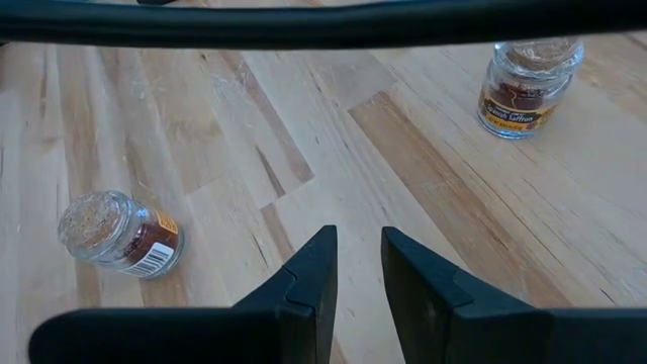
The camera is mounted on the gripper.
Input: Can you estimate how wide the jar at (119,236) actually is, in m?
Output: Probably around 0.039 m.
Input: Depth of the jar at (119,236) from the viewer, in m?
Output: Depth: 0.172 m.
